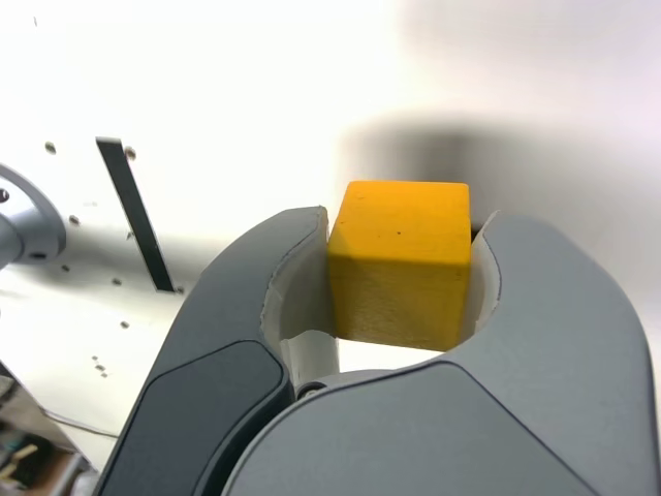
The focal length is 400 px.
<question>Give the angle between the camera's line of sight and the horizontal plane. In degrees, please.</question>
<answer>49</answer>
